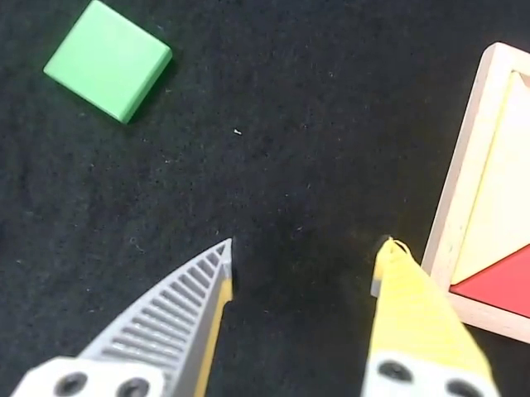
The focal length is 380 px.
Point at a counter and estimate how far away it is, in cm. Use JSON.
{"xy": [290, 124], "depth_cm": 16.2}
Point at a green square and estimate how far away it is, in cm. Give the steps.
Position in the image: (108, 60)
Edges: (84, 98), (133, 23)
Size in the image = sqrt((133 - 84)**2 + (98 - 23)**2) = 90 px
True size ~ 3.6 cm
Depth = focal length * true size / size in the image = 380 * 3.6 / 90 = 15.2 cm
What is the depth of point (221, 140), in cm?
15.9
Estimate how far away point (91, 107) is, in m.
0.156
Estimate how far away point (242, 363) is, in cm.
15.5
